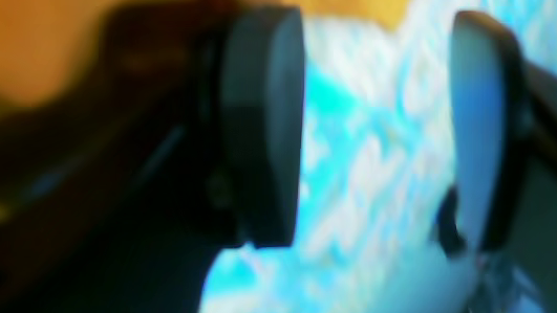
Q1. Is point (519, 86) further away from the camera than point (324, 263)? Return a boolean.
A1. false

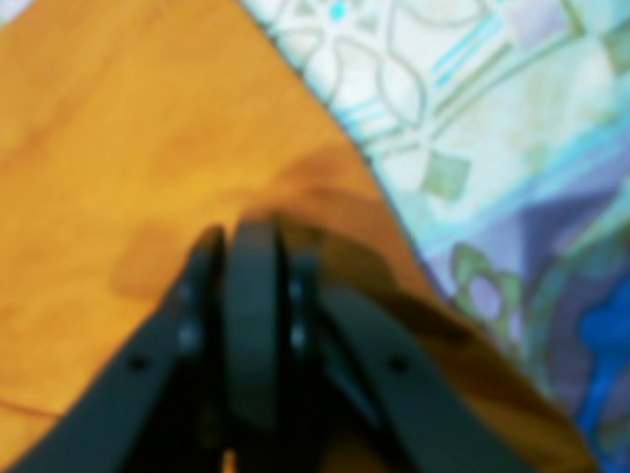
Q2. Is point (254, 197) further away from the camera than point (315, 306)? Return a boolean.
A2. true

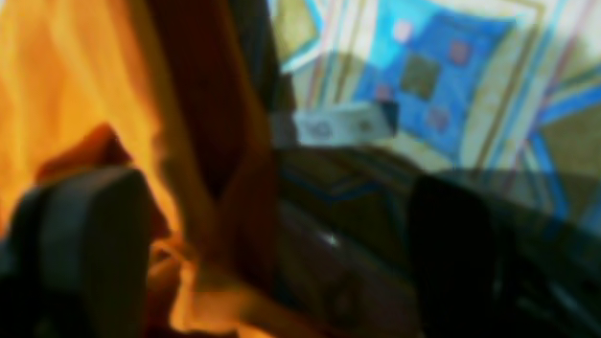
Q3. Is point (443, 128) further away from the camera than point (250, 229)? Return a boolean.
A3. false

